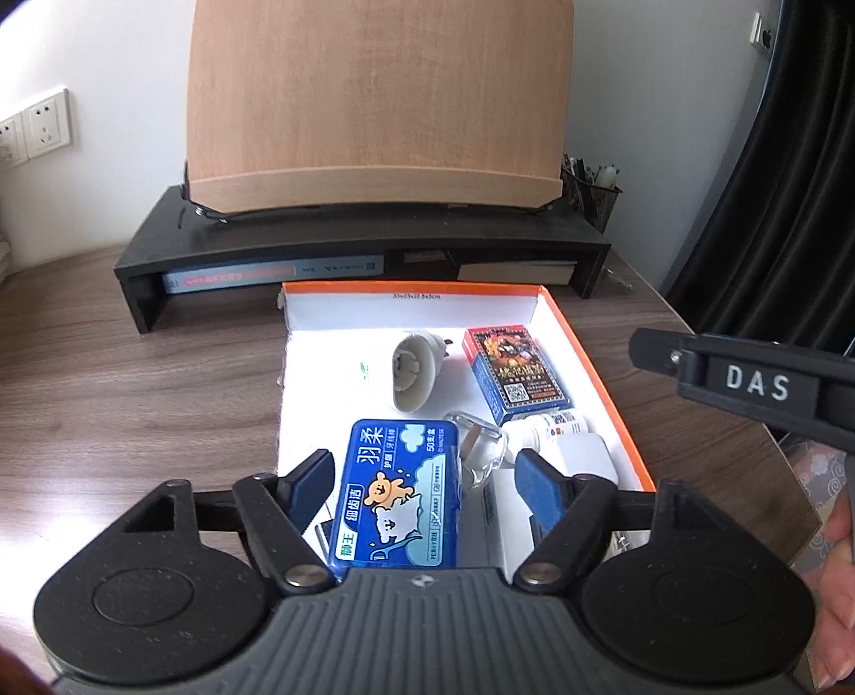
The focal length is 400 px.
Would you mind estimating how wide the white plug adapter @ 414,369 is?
5.0 cm

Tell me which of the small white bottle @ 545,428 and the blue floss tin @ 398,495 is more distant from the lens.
the small white bottle

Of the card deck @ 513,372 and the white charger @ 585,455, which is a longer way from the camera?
the card deck

